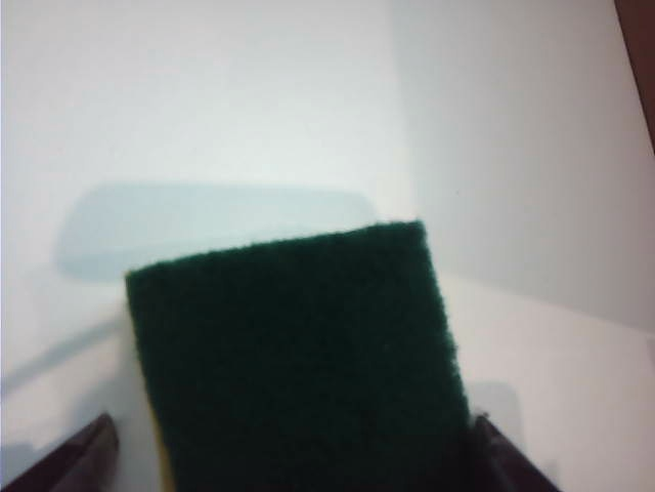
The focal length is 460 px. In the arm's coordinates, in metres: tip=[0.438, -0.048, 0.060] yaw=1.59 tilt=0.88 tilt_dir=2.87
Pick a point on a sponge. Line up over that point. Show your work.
Sponge: pixel (298, 359)
Where the gripper would land: (290, 433)
Gap right in the image ≈ 0.000 m
Gap up in the image ≈ 0.015 m
Image right, in the arm's axes = (cos(yaw), sin(yaw)) = (cos(1.59), sin(1.59)) = (-0.019, 1.000)
Image up, in the arm's axes = (-sin(yaw), cos(yaw)) = (-1.000, -0.019)
Move = gap right × image right + gap up × image up = 0.000 × (-0.019, 1.000) + 0.015 × (-1.000, -0.019) = (-0.015, 0.000) m
Target = tip + move = (0.438, -0.048) + (-0.015, 0.000) = (0.423, -0.048) m
Distance to move = √((-0.015)² + 0.000²) = 0.015 m
Lined up to begin with (within 0.02 m)? 0.015 < 0.02, so yes
